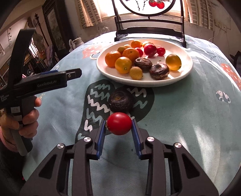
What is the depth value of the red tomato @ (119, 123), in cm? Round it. 11 cm
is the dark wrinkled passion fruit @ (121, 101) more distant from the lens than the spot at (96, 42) No
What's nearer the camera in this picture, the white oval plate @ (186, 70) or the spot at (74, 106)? The white oval plate @ (186, 70)
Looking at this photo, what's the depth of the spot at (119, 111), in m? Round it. 0.14 m
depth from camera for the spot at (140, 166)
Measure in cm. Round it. 10 cm
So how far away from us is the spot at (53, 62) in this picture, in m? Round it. 1.47 m
